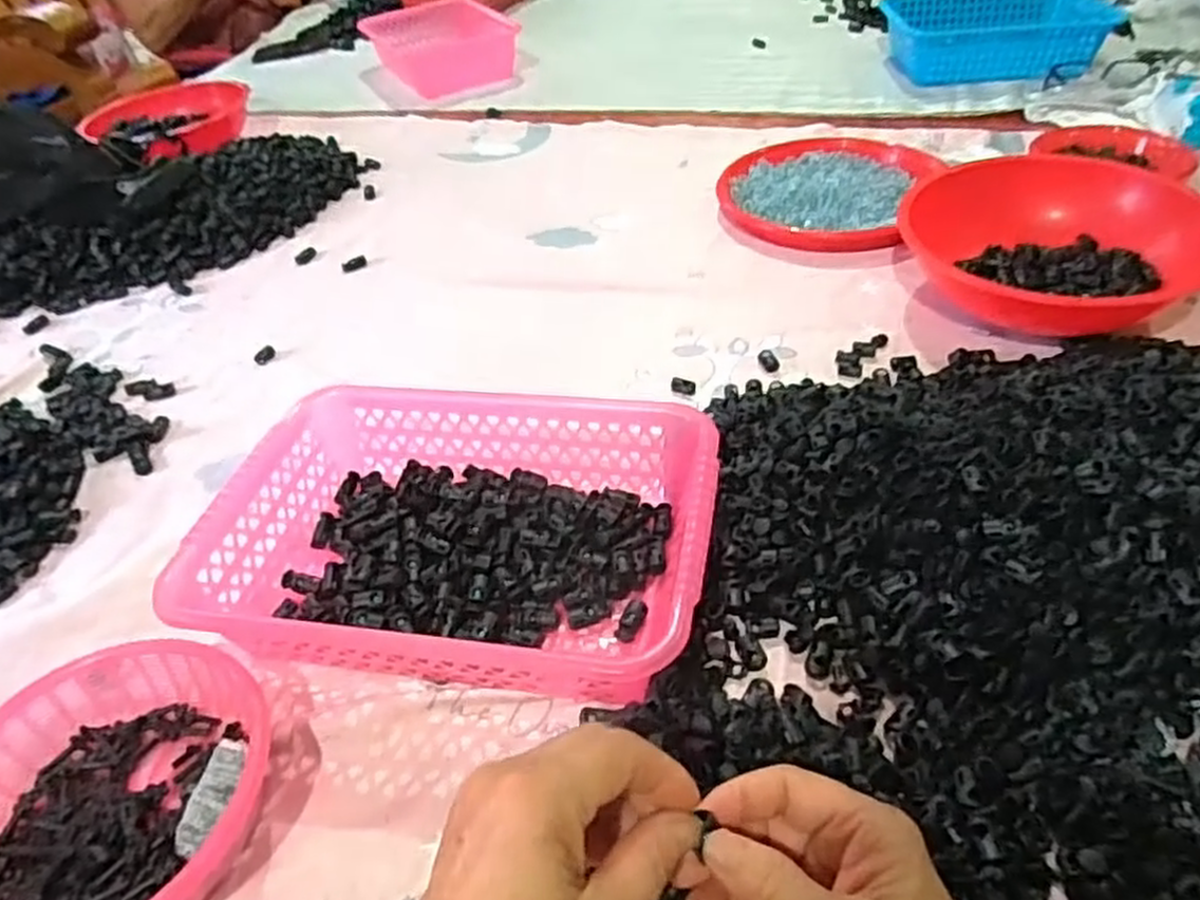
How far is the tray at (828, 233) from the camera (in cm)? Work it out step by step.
Endpoints: (725, 169), (945, 169)
True size ~ 25.1 cm
Size in pixels = 945 - 725 = 220 px
Focal length ~ 800 px
Depth = focal length * true size / size in pixels = 800 * 25.1 / 220 = 91.3 cm
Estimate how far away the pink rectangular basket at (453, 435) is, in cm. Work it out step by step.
Endpoints: (197, 519), (702, 583)
True size ~ 33.1 cm
Size in pixels = sqrt((702 - 197)**2 + (583 - 519)**2) = 509 px
Depth = focal length * true size / size in pixels = 800 * 33.1 / 509 = 52.0 cm
